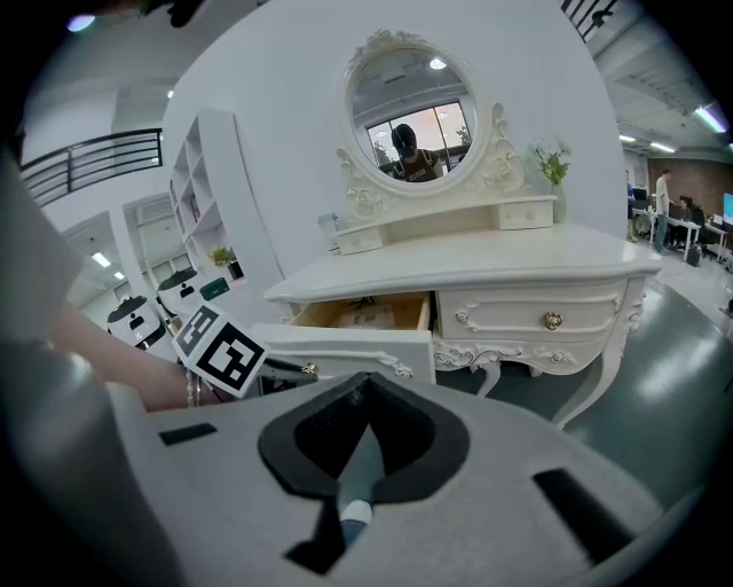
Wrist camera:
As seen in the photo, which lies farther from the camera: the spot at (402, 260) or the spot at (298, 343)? spot at (402, 260)
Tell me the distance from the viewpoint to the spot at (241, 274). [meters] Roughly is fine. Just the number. 1.11
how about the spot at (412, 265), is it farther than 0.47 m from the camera No.
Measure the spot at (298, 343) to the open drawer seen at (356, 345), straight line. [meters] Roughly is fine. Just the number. 0.11
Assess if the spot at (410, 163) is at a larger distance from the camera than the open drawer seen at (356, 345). Yes.
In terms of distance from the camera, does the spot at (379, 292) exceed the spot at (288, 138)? No.
